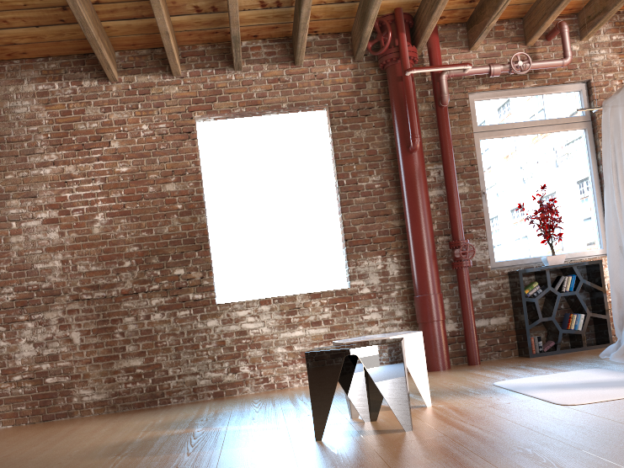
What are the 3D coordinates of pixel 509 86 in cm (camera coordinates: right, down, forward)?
(198, -148, 750)

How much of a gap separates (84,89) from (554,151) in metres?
4.66

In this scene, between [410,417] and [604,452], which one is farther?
[410,417]

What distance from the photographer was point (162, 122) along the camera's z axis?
7201 millimetres

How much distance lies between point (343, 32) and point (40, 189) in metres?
3.25

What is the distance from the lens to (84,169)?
23.3 feet

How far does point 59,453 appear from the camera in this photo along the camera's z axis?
478 centimetres

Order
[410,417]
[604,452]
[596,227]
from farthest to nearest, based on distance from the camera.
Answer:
[596,227]
[410,417]
[604,452]

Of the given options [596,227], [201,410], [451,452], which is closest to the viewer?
[451,452]

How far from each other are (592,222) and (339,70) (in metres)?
2.99

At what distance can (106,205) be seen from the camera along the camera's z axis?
7.07 meters

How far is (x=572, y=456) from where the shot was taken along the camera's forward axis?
2873 mm

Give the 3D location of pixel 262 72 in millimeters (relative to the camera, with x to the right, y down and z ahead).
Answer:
(-482, -1552, 7322)

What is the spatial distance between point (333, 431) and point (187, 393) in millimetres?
3018

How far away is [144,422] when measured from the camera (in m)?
5.84

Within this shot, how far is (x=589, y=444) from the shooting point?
3.05 m

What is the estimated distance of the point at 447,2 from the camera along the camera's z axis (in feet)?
23.1

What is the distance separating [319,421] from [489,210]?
13.3ft

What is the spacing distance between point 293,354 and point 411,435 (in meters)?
3.34

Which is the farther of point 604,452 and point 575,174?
point 575,174

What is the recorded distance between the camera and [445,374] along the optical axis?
6.41m

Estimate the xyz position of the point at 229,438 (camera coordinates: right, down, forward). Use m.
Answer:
(-0.50, 1.25, 4.48)

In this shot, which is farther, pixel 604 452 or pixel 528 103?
pixel 528 103
